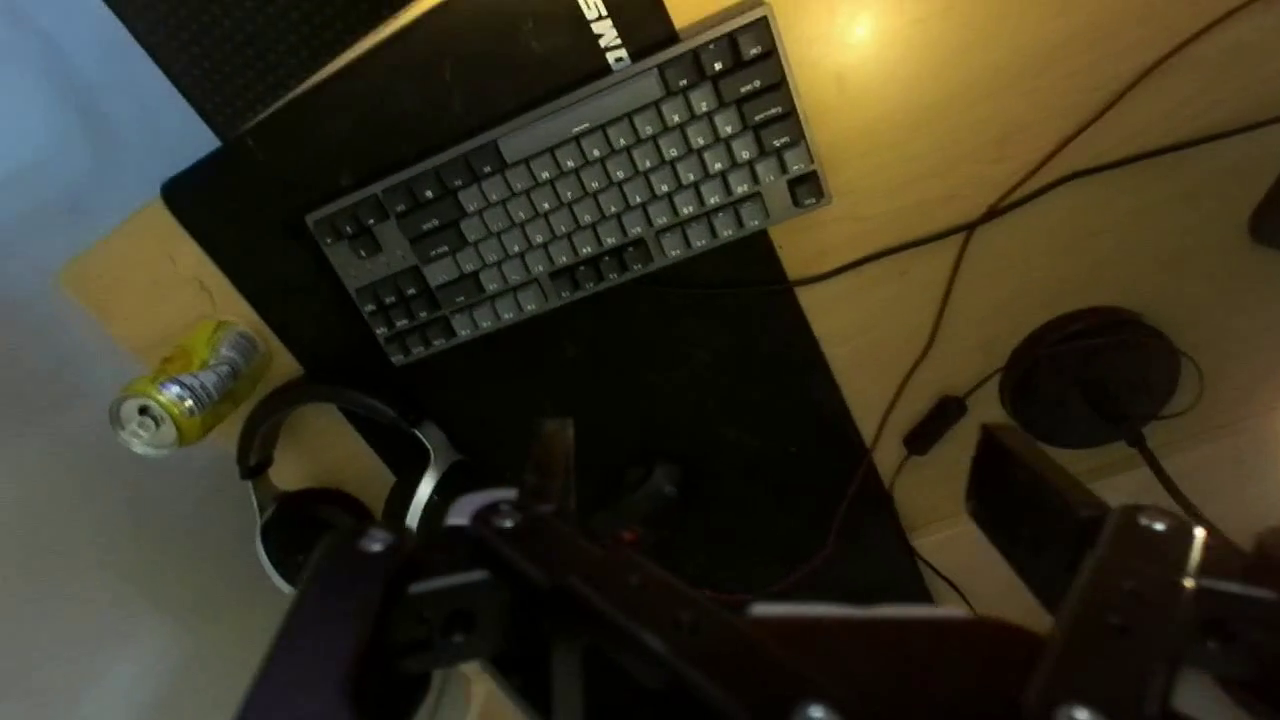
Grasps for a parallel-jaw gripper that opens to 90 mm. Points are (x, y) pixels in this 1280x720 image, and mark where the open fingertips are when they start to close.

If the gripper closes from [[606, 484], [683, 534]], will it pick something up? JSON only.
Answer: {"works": true}

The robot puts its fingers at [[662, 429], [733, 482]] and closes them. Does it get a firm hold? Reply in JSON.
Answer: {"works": false, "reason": "misses"}

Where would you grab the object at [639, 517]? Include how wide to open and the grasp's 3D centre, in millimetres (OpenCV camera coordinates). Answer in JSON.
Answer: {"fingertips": [[614, 482], [686, 525]], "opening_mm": 80, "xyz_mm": [9, 124, 653]}

